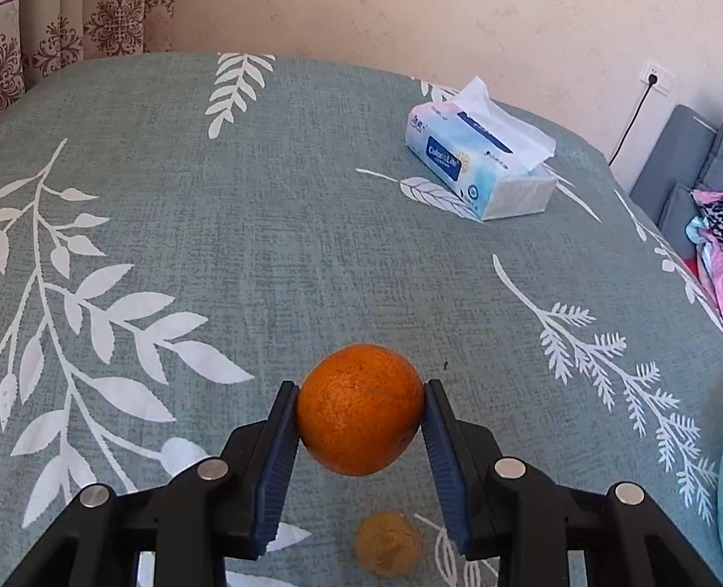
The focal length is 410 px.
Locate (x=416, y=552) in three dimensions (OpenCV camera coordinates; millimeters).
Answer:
(21, 100, 133)

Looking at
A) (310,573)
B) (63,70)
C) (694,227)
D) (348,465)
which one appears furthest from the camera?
(694,227)

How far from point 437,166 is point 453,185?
1.03 inches

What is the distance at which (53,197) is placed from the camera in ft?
0.73

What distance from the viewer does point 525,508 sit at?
63mm

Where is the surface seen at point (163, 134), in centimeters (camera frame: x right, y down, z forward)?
(-17.0, -13.6, 30.1)

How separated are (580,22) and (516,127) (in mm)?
1017

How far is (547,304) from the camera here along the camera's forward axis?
0.27 metres

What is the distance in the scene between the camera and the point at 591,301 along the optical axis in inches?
11.42

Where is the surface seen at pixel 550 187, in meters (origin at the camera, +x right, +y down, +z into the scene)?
(0.171, -0.095, 0.331)

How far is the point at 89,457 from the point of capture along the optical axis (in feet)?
0.45

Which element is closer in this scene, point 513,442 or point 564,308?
point 513,442

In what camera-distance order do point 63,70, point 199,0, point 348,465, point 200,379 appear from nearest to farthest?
point 348,465 → point 200,379 → point 63,70 → point 199,0

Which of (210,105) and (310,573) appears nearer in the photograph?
(310,573)

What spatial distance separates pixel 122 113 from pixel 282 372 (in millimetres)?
301

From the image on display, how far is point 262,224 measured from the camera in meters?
0.25

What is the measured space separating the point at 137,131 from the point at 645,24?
4.791 feet

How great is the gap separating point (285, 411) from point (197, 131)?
0.30m

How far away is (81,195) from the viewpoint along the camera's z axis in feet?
0.76

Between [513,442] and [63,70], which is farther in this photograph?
[63,70]

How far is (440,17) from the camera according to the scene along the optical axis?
88.1cm

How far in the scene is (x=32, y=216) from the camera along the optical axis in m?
0.20

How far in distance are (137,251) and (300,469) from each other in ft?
0.51
